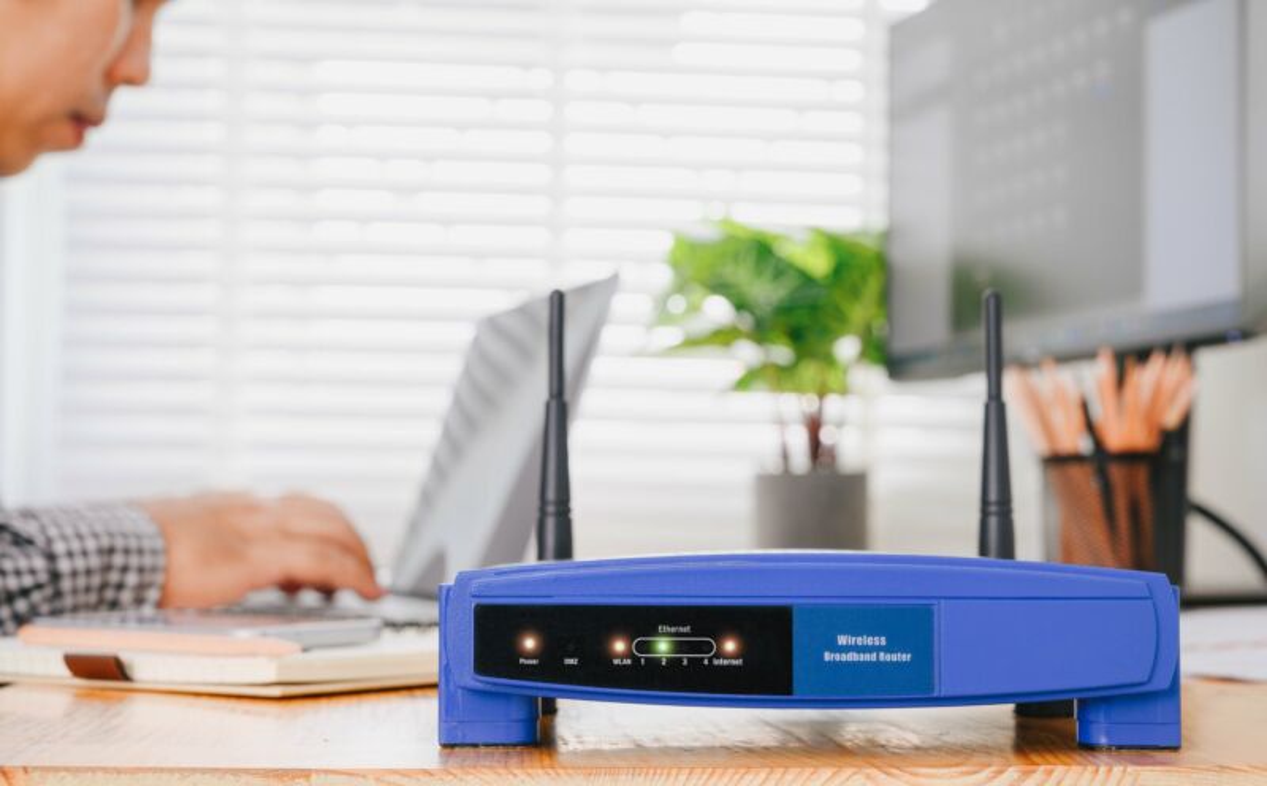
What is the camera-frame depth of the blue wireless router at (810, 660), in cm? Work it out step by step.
Edge pixels: (439, 646), (1181, 651)
Physical size across the line of sight ≈ 26.5 cm
Size in pixels = √((1181 − 439)² + (651 − 646)²) = 742 px
Focal length ≈ 1360 px
Distance = focal length × physical size / size in pixels = 1360 × 26.5 / 742 = 48.6 cm
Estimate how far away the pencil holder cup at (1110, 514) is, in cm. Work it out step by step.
Edge pixels: (1042, 513), (1156, 513)
Physical size across the line of sight ≈ 8.9 cm
Size in pixels = 1156 − 1042 = 114 px
Distance = focal length × physical size / size in pixels = 1360 × 8.9 / 114 = 106.2 cm
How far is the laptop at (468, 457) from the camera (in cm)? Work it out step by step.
Edge pixels: (589, 282), (407, 624)
Physical size across the line of sight ≈ 26.8 cm
Size in pixels = √((589 − 407)² + (624 − 282)²) = 387 px
Distance = focal length × physical size / size in pixels = 1360 × 26.8 / 387 = 94.2 cm
